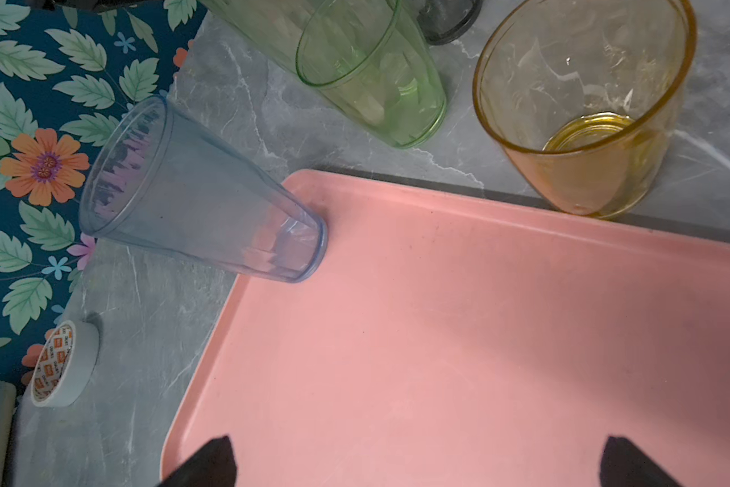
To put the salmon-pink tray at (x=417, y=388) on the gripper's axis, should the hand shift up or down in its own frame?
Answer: down
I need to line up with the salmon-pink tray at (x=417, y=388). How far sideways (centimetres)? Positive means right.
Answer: +0.5
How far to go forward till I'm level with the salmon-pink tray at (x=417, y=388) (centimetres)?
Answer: 10.9
